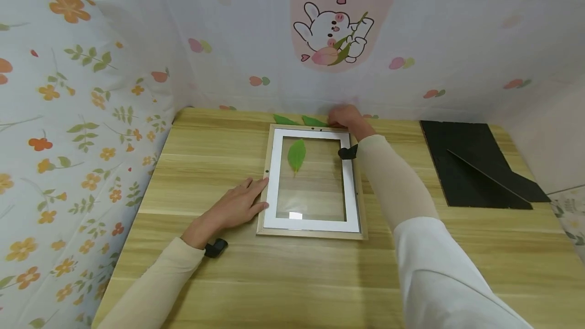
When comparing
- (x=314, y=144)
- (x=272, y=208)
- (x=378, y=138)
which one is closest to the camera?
(x=378, y=138)

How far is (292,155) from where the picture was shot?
55.5 cm

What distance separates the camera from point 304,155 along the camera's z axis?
0.561 metres

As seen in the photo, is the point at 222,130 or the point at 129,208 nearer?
the point at 129,208

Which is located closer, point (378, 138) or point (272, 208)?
point (378, 138)

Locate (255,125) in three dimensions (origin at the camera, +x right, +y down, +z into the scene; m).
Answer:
(-0.099, -0.131, 0.631)

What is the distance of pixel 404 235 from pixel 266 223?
268 mm

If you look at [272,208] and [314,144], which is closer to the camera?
[272,208]

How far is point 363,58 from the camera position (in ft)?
1.497

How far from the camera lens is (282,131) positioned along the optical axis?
1.931 feet

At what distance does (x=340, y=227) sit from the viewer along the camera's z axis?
471 millimetres

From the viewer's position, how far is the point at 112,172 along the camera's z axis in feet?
1.423

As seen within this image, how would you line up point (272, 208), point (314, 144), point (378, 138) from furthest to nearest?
point (314, 144)
point (272, 208)
point (378, 138)

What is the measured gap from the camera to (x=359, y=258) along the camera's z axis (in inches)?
17.84

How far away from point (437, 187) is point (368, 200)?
0.698ft

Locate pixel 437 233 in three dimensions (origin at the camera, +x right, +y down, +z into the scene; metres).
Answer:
(0.192, 0.098, 0.278)

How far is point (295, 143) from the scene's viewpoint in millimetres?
565

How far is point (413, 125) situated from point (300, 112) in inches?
13.73

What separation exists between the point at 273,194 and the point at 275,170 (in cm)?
7.0

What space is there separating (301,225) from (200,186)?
261 mm

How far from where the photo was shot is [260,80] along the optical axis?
52.7 centimetres

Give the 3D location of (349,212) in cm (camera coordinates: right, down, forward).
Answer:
(13.9, 12.1, 49.4)

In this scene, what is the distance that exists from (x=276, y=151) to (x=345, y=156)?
0.582 ft
